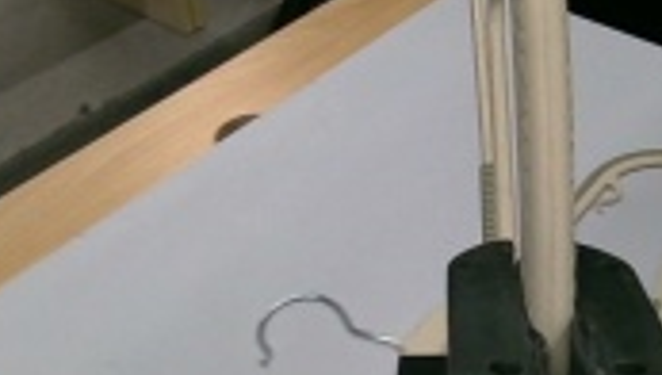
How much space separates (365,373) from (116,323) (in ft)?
0.46

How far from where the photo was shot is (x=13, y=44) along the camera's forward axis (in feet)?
6.19

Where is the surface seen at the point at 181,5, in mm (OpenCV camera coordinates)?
(-298, -371, 1818)

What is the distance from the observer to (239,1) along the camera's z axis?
76.22 inches

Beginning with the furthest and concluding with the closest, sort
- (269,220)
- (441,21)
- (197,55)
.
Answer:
(197,55) > (441,21) > (269,220)

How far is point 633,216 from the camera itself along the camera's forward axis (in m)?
0.48

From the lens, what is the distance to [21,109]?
66.97 inches

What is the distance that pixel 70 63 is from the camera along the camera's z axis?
71.26 inches

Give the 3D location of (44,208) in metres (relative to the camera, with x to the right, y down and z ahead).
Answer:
(-0.185, 0.016, 0.576)

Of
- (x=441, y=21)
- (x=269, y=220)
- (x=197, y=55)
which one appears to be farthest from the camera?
(x=197, y=55)

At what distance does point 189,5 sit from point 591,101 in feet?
4.47

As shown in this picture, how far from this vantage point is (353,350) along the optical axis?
43.4 cm

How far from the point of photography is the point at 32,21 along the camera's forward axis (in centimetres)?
195.4

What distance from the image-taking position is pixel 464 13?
0.68m

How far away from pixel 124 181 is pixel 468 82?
0.819 ft

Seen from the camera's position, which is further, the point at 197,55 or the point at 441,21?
the point at 197,55

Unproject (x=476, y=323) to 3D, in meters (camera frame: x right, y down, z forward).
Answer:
(0.016, 0.015, 0.087)

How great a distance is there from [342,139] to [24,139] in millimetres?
1203

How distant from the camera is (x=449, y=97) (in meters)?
0.59

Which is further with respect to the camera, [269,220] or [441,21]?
[441,21]

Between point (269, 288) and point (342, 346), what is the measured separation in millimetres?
60

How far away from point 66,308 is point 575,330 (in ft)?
1.41
